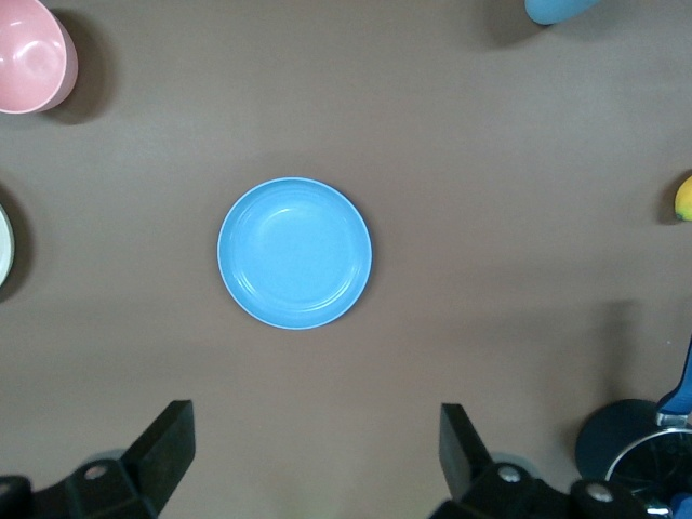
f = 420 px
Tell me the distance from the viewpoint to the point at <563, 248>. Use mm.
557
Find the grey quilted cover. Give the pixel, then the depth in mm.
no grey quilted cover visible
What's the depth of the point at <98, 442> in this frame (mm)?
626
